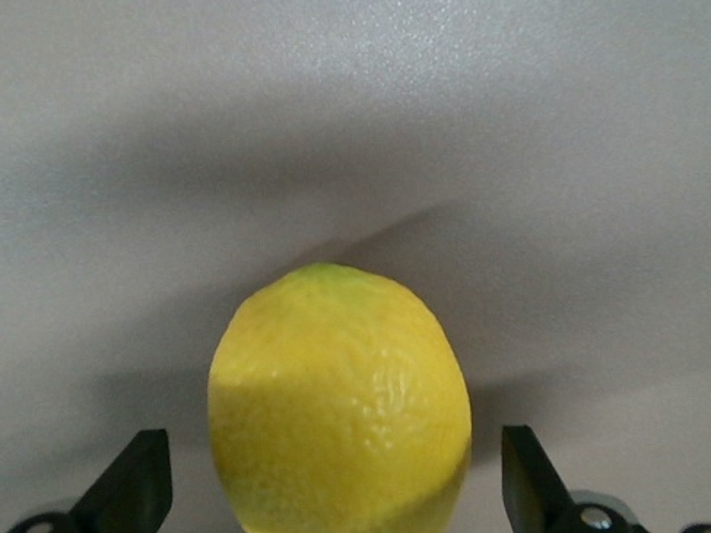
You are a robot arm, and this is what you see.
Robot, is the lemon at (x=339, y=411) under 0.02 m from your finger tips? no
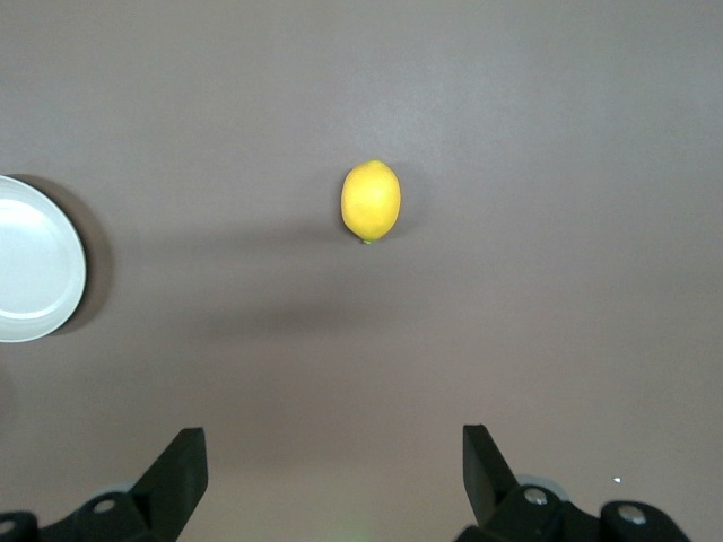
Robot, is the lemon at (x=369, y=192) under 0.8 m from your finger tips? yes
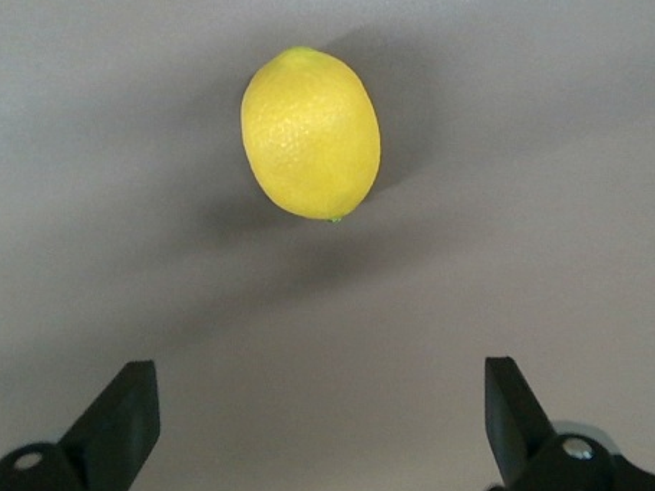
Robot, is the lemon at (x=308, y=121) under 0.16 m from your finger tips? yes
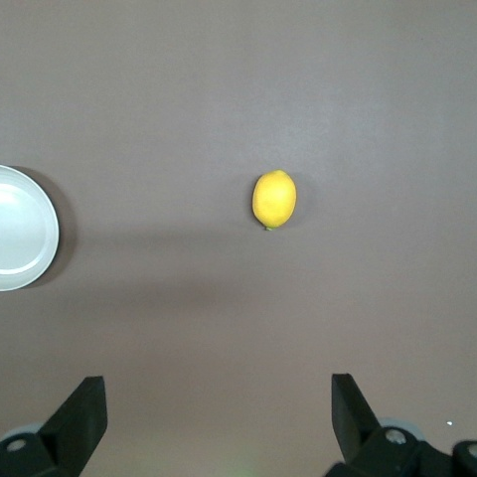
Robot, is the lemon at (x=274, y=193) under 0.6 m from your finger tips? yes
